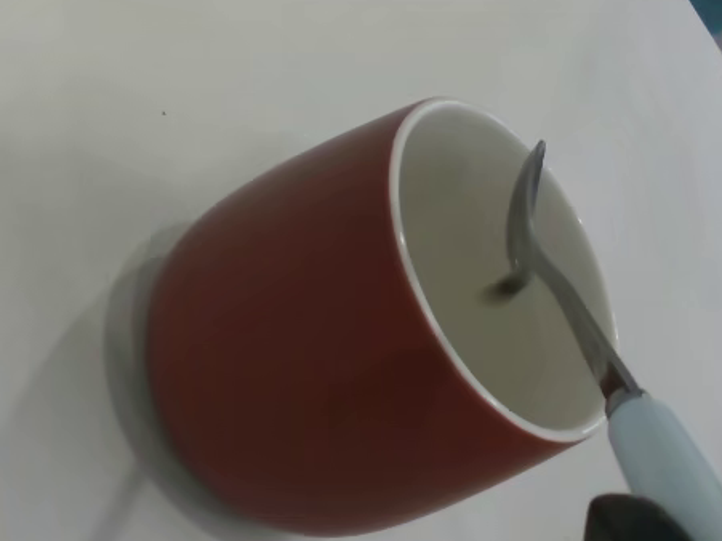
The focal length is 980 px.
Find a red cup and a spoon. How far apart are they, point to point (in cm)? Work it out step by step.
Red cup: pixel (304, 383), depth ≈ 20.0 cm
Spoon: pixel (687, 463), depth ≈ 12.7 cm
Gap in the image plane ≈ 5.1 cm
Depth gap = 20.0 - 12.7 = 7.3 cm
Distance = √(gap in the image plane² + depth gap²) = √(5.1² + 7.3²) = 8.9 cm
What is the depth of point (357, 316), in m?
0.188
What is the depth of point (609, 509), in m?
0.120
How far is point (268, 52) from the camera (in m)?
0.320
